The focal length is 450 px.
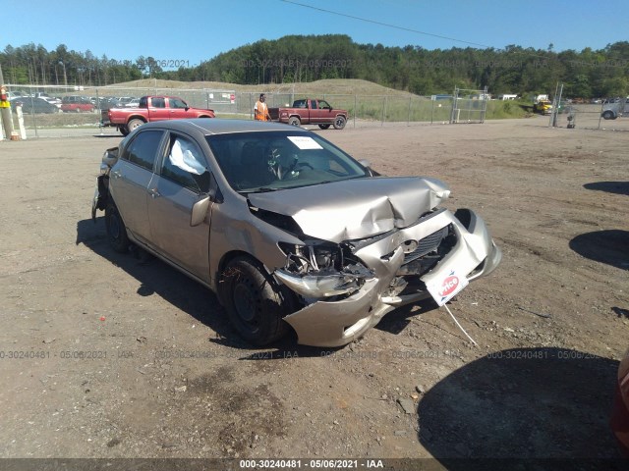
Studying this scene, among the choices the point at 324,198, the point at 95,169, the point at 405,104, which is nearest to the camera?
the point at 324,198

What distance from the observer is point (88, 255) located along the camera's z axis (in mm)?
5766

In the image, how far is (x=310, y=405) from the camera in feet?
9.52

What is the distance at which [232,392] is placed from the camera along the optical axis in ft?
9.98

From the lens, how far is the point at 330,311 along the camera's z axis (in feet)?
9.74

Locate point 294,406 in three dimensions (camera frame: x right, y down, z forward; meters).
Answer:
(-0.13, 1.11, 2.89)

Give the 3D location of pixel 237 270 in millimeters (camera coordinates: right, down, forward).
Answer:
(-598, 271, 3467)

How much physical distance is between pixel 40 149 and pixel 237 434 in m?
17.9

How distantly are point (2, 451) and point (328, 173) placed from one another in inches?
125

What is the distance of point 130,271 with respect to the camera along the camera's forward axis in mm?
5242

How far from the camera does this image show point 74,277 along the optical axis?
5074 mm

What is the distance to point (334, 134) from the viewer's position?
25.2 m

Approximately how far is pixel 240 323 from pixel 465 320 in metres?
1.97

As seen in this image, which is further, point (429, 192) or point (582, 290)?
point (582, 290)

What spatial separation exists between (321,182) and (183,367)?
195 centimetres

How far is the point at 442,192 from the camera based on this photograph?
3953mm

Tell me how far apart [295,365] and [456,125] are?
38.8m

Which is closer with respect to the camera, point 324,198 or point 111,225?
point 324,198

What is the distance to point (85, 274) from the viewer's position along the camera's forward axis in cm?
516

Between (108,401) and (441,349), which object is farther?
(441,349)

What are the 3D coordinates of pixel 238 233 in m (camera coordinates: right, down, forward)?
(-0.59, -0.02, 3.45)

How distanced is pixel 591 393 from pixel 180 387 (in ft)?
9.08

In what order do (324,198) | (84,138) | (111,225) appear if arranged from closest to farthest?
(324,198)
(111,225)
(84,138)
